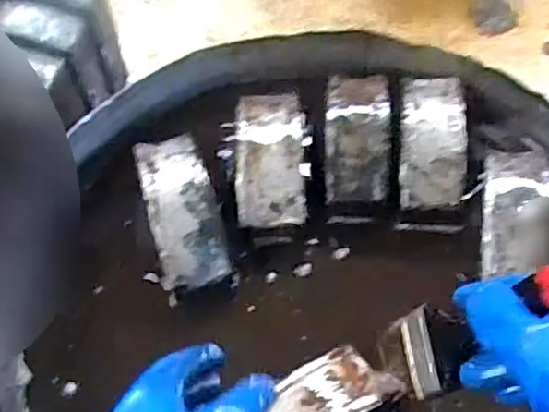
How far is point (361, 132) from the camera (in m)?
0.633
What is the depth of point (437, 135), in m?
0.624
